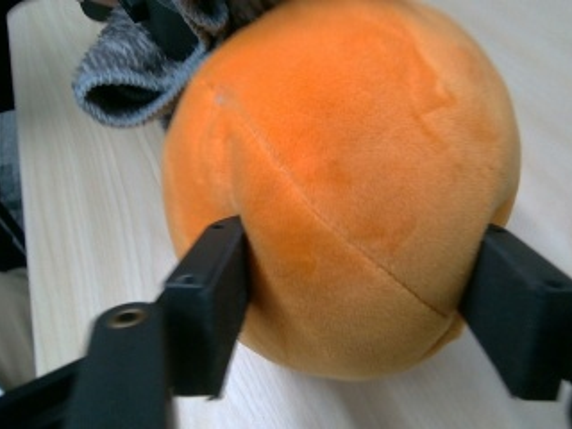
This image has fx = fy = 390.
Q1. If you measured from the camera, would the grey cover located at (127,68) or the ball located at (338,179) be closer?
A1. the ball

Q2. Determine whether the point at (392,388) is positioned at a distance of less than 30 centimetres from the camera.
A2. yes

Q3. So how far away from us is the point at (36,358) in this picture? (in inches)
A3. approximately 7.5 inches

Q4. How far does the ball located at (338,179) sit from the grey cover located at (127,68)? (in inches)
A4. approximately 3.4 inches

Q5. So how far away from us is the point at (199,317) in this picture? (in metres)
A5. approximately 0.067 metres

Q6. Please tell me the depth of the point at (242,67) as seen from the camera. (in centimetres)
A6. approximately 10.9 centimetres

